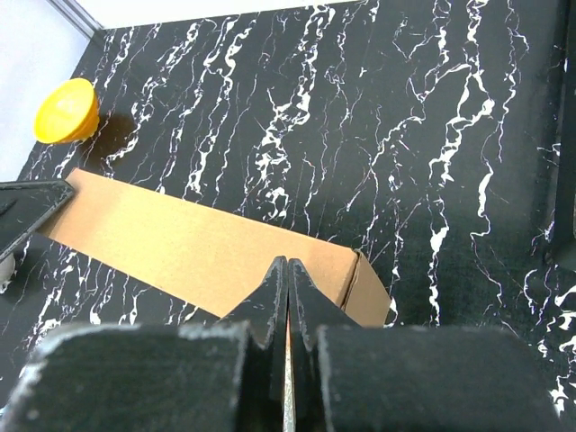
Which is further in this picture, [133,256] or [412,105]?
[412,105]

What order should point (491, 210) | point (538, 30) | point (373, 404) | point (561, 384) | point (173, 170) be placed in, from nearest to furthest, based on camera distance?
1. point (373, 404)
2. point (561, 384)
3. point (491, 210)
4. point (538, 30)
5. point (173, 170)

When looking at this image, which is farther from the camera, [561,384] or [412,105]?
[412,105]

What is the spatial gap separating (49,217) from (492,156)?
416 mm

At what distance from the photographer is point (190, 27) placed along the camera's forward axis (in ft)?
2.045

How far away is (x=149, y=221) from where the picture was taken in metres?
0.241

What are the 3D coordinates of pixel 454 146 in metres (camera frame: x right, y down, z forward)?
(0.177, -0.080, 0.381)

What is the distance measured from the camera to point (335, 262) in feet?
0.610

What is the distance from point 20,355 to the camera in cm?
48.3

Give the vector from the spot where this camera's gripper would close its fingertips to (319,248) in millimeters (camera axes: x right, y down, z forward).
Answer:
(17, -4, 42)

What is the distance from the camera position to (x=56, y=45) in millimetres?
698

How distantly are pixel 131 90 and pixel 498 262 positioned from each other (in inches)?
24.18

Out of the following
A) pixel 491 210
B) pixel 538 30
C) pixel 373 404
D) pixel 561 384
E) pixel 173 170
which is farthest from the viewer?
pixel 173 170

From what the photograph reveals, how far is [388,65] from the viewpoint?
44.9 cm

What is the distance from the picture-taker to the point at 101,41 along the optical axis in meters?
0.709

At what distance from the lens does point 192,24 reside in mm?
625

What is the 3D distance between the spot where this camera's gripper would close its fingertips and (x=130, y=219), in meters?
0.150

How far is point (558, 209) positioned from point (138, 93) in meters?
0.618

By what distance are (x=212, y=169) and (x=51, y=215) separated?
0.233 m

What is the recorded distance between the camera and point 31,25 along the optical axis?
0.660 m

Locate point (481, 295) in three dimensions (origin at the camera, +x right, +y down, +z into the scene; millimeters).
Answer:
(174, 70, 322)

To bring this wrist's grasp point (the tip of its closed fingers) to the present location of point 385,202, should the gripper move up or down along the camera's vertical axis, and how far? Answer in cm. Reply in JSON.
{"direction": "up", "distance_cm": 3.9}

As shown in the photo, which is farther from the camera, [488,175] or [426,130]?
[426,130]

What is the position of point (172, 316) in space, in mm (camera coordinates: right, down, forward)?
(-144, 116, 424)

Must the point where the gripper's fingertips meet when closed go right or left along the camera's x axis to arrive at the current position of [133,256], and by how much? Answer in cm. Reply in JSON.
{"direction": "left", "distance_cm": 10.3}

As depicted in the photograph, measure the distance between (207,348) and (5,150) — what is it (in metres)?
0.807

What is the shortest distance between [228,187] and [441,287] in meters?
0.282
